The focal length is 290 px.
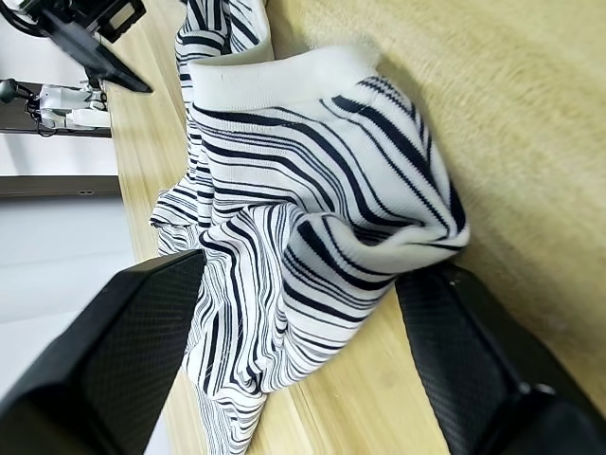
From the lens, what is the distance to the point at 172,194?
0.25 m

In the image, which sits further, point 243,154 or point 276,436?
point 276,436

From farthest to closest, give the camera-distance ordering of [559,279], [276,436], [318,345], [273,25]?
[276,436] > [273,25] > [318,345] > [559,279]

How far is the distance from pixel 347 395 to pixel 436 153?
0.10m

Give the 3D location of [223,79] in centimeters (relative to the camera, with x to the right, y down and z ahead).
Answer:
(-2.9, -5.8, 10.2)

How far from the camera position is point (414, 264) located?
0.229 ft

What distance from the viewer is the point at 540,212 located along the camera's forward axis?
0.197ft

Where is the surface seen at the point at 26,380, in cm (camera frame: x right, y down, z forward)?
(-4.5, 2.2, 4.5)

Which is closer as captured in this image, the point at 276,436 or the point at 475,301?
the point at 475,301

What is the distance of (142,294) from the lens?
2.52 inches

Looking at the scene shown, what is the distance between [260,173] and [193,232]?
13.5 cm

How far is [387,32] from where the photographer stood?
82 millimetres

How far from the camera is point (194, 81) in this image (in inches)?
4.17

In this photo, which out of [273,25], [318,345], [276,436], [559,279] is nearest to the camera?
[559,279]

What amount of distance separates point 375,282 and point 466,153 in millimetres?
38

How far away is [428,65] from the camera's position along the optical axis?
0.07 metres

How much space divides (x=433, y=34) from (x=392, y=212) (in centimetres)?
4.6

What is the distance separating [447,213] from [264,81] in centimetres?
7.5

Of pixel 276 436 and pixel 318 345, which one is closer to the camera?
pixel 318 345

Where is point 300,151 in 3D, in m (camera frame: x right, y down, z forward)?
(-0.002, -0.034, 0.105)

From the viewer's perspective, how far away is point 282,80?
0.319 ft

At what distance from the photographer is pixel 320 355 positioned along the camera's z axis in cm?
10.2

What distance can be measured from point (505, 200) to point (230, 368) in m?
0.18
